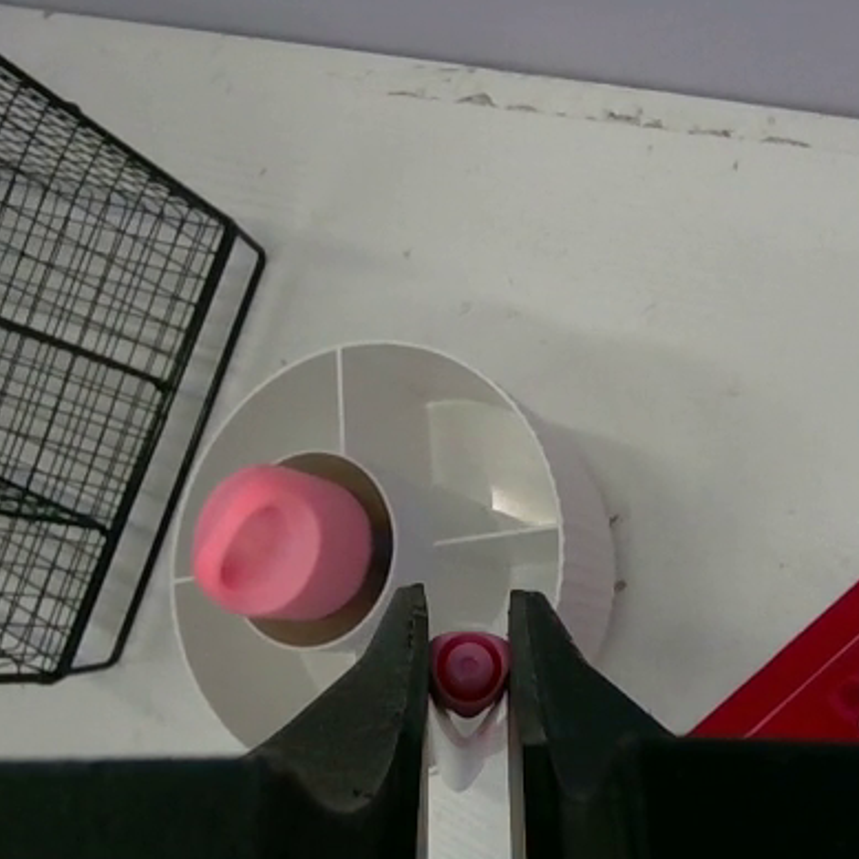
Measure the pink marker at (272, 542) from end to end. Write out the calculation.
Actual size ~ 4.7 cm
Edge pixels: (196, 536), (370, 550)
Size in pixels = sqrt((370 - 196)**2 + (550 - 536)**2) = 175 px
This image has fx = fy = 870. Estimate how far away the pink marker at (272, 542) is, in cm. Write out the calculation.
Depth = focal length * actual size / size in pixels = 870 * 4.7 / 175 = 23.4 cm
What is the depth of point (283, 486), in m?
0.227
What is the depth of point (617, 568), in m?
0.346
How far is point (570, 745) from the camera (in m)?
0.081
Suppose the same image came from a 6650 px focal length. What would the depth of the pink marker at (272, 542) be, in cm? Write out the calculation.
Depth = focal length * actual size / size in pixels = 6650 * 4.7 / 175 = 178.6 cm
